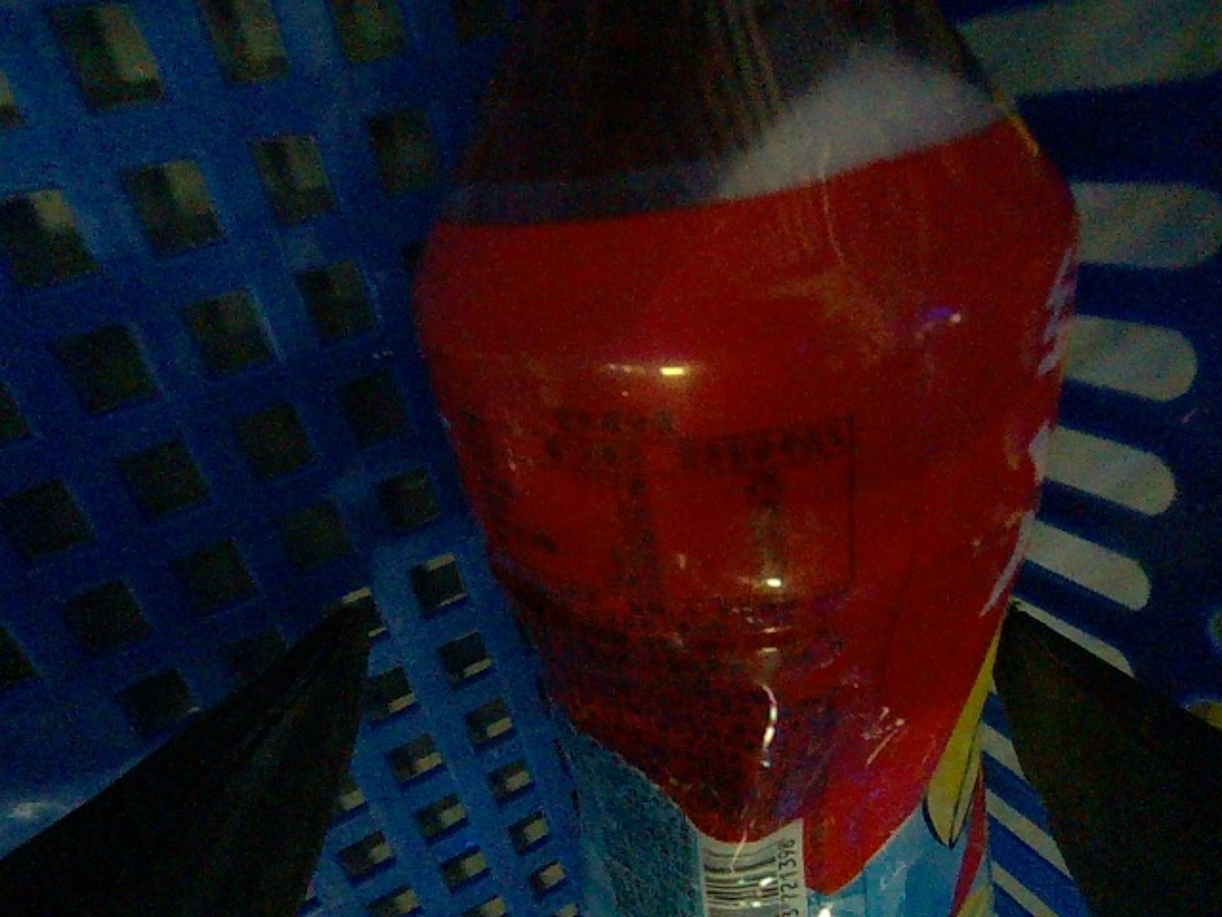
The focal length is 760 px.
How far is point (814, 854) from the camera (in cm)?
8.2
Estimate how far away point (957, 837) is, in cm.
9.5
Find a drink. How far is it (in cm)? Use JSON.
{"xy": [743, 476], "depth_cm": 6.1}
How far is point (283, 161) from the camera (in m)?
0.08
